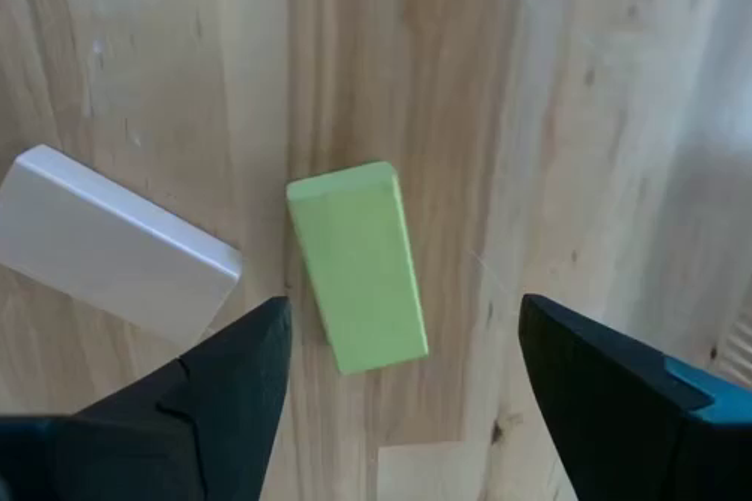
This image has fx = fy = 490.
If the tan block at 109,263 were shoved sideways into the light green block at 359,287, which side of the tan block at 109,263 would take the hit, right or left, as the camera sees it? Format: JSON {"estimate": "right"}
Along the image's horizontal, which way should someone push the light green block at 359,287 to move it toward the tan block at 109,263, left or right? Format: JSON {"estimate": "left"}
